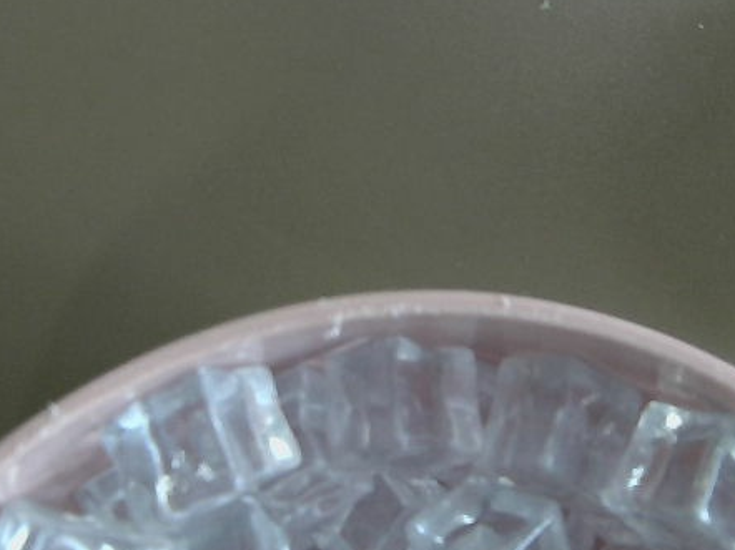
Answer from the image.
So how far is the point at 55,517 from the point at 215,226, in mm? The distance is about 90 mm.
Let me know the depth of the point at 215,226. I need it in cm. Looks like 22 cm.
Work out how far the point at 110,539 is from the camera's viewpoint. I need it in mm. I'd say 150 mm.
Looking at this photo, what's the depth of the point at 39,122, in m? Looks like 0.22 m.
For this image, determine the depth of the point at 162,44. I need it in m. 0.22 m.
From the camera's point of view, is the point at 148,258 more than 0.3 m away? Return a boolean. False
